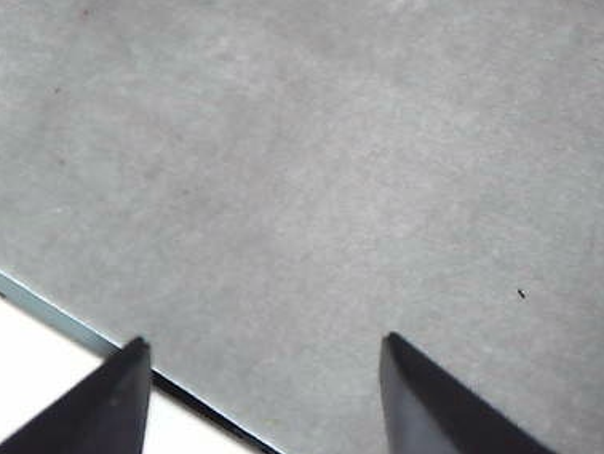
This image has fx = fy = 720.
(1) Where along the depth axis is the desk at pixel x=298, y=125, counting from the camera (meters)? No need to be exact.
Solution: The camera is 0.35 meters from the desk at pixel x=298, y=125.
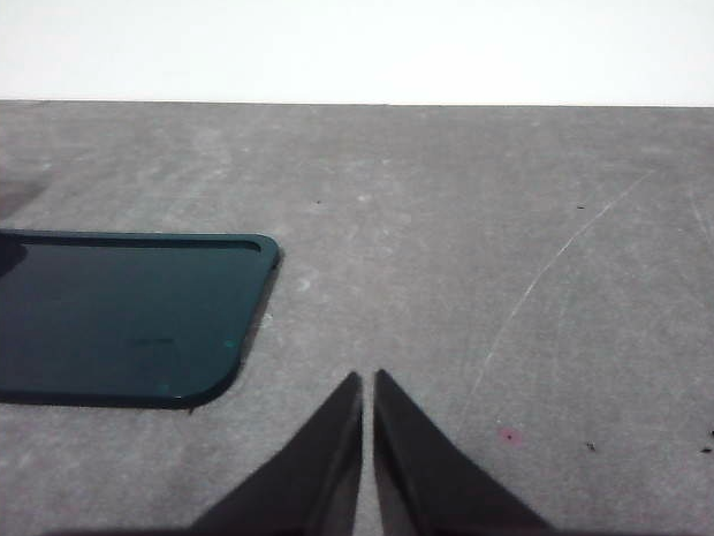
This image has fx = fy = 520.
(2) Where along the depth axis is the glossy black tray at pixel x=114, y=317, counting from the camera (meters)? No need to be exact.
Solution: The camera is 0.32 meters from the glossy black tray at pixel x=114, y=317.
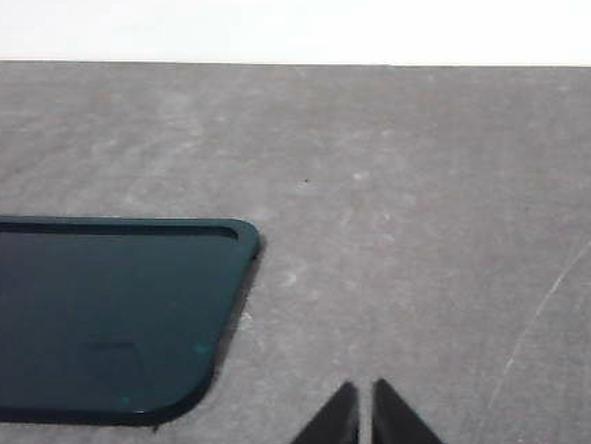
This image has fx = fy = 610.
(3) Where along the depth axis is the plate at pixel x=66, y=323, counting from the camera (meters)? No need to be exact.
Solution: The camera is 0.33 meters from the plate at pixel x=66, y=323.
